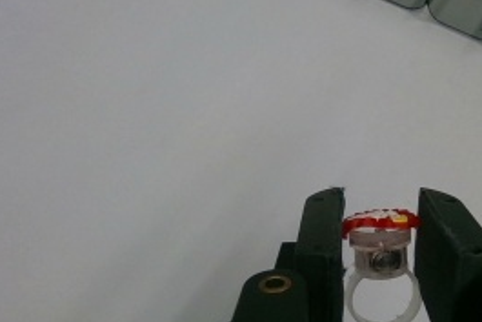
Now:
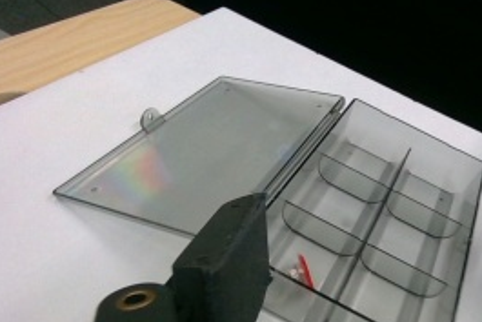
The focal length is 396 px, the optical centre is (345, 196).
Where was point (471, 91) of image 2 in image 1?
out of view
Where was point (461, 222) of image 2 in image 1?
out of view
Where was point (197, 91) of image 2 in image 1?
out of view
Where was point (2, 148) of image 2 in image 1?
out of view
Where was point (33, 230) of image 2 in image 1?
out of view
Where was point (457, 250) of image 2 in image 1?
out of view
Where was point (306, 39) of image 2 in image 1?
out of view
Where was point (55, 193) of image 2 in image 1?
out of view
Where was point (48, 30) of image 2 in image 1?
out of view
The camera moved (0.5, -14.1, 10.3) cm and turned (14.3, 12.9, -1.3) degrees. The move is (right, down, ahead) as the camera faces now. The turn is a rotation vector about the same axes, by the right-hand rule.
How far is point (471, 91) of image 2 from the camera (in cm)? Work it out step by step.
Same point in image 1: out of view, so can't triangulate
Estimated depth ≈ 62.5 cm
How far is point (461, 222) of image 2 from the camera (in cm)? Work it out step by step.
Same point in image 1: out of view, so can't triangulate
Estimated depth ≈ 30.2 cm
